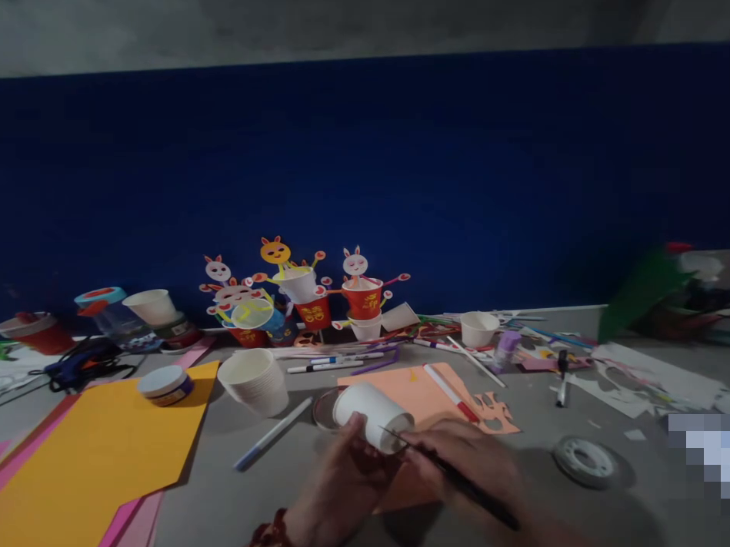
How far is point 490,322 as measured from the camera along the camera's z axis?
47.7cm

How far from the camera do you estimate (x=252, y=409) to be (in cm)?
34.9

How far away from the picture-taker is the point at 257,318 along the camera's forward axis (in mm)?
445

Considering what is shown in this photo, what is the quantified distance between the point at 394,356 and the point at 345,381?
0.354 feet

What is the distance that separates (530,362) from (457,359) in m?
0.124

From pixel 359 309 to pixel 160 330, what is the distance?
0.427 m

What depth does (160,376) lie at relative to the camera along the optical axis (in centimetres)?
40.9

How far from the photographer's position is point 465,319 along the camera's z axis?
0.484 meters

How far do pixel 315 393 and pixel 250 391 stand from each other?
113 mm

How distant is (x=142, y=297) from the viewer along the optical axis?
0.501m

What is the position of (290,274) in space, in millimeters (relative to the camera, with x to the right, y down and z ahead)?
(-138, 2, 462)

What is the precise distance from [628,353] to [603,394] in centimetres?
13.9

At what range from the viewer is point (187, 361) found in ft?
1.685

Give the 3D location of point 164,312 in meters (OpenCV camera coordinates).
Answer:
(-0.399, 0.105, 0.508)

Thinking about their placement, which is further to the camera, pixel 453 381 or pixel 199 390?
pixel 199 390

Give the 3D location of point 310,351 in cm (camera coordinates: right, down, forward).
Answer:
(-10.9, 20.9, 49.9)

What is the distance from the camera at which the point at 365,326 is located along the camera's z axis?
480mm

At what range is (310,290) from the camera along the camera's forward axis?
449 mm

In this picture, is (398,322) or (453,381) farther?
(398,322)

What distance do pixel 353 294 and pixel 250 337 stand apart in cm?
26.4

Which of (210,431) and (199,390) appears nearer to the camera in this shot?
(210,431)
